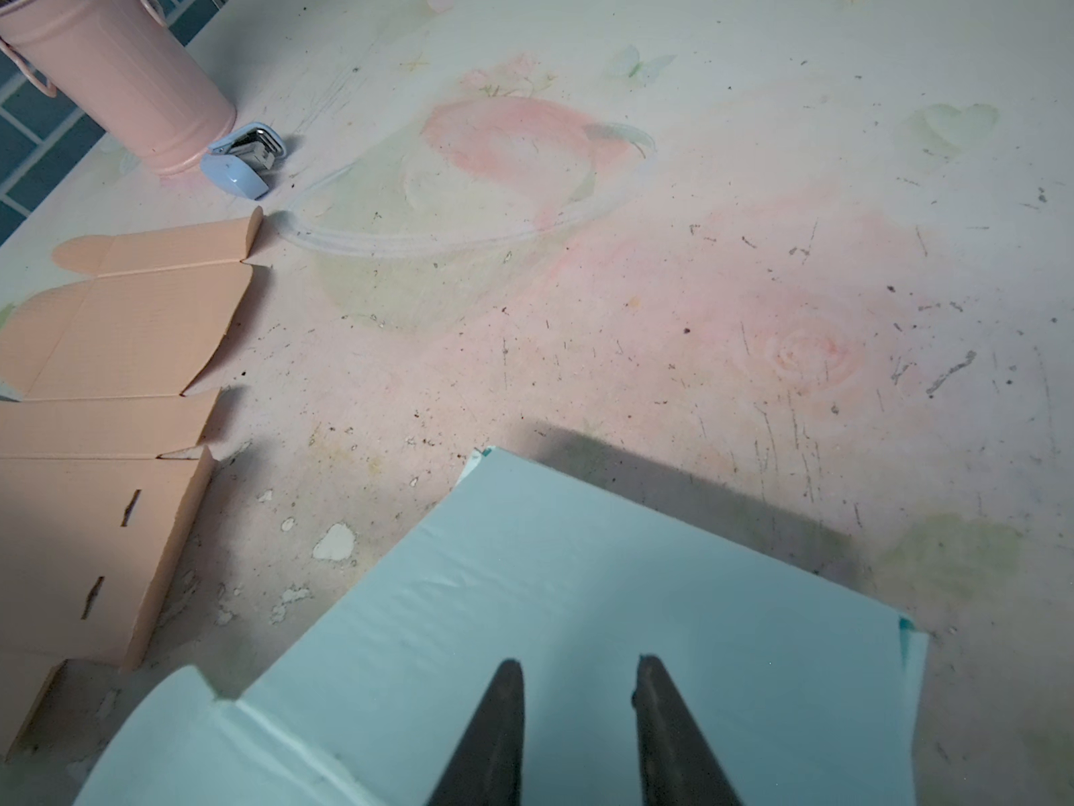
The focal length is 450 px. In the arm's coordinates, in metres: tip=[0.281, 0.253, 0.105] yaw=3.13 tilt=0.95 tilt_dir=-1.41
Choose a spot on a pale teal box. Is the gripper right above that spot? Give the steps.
Pale teal box: at (579, 600)
Where the gripper would land: (587, 679)
Offset right in the image ≈ -0.003 m
Offset up in the image ≈ 0.018 m
Image right, in the arm's axes = (cos(yaw), sin(yaw)) = (cos(3.13), sin(3.13)) = (-1.000, 0.012)
Image up, in the arm's axes = (-sin(yaw), cos(yaw)) = (-0.012, -1.000)
Move = offset right × image right + offset up × image up = -0.003 × (-1.000, 0.012) + 0.018 × (-0.012, -1.000) = (0.003, -0.018) m
Goal = tip + move = (0.281, 0.253) + (0.003, -0.018) = (0.284, 0.235) m
Length of the move = √(0.003² + (-0.018)²) = 0.018 m
Lined up (within 0.02 m)? 0.018 < 0.02, so yes
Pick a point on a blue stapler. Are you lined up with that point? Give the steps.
Blue stapler: at (242, 163)
Where the gripper would land: (587, 679)
Offset right in the image ≈ -0.259 m
Offset up in the image ≈ 0.312 m
Image right, in the arm's axes = (cos(yaw), sin(yaw)) = (cos(3.13), sin(3.13)) = (-1.000, 0.012)
Image up, in the arm's axes = (-sin(yaw), cos(yaw)) = (-0.012, -1.000)
Move = offset right × image right + offset up × image up = -0.259 × (-1.000, 0.012) + 0.312 × (-0.012, -1.000) = (0.255, -0.315) m
Goal = tip + move = (0.281, 0.253) + (0.255, -0.315) = (0.536, -0.062) m
Length of the move = √(0.255² + (-0.315)²) = 0.405 m
Lined up (within 0.02 m)? 0.405 ≥ 0.02, so no
